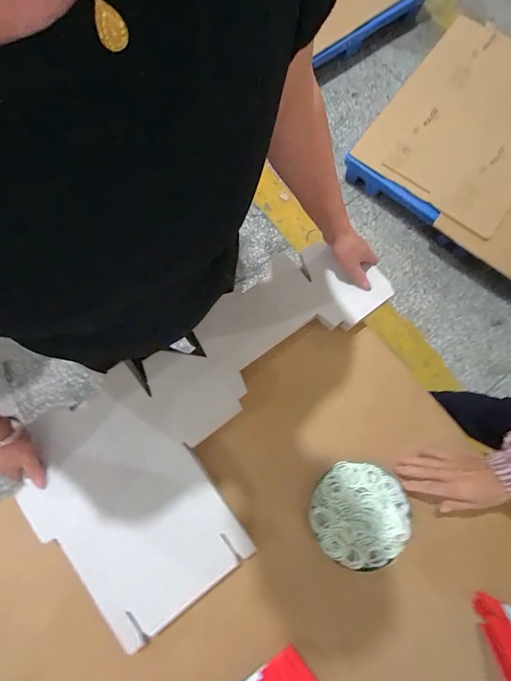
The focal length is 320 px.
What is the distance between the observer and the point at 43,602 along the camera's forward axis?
0.937m

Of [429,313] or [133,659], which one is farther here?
[429,313]

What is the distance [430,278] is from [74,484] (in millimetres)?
1415

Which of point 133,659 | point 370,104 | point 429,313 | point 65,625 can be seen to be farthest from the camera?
point 370,104

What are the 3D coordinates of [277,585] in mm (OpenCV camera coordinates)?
(37, 406, 530)

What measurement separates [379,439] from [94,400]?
1.630ft

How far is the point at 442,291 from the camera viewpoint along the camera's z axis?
52.99 inches

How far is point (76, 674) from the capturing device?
0.841 m

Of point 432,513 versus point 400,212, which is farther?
point 400,212

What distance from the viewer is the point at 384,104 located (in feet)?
4.969

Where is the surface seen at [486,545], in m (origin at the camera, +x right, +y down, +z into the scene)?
(0.391, 0.347, 0.541)

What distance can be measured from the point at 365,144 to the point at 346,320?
1629mm

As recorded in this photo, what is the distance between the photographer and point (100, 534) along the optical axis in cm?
50.2

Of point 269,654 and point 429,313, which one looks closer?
point 269,654

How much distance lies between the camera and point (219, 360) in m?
0.558

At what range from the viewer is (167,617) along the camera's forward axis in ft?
1.576

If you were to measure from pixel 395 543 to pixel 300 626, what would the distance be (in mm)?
203

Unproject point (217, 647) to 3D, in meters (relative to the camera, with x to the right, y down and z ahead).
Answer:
(-0.060, 0.480, 0.500)

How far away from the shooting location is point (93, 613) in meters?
0.936

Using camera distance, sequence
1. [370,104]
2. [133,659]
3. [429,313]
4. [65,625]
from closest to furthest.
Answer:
[133,659] → [65,625] → [429,313] → [370,104]

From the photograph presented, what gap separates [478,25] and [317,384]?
1.913m

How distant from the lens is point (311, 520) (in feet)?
1.758

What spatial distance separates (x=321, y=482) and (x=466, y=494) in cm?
21.2
